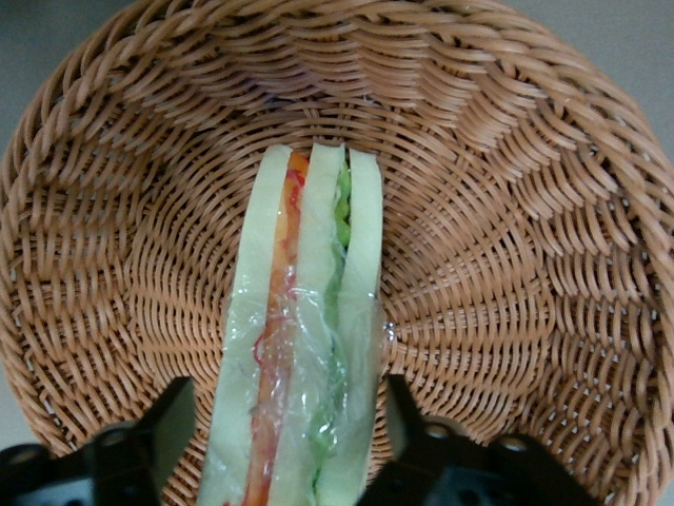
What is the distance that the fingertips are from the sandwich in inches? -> 1.7
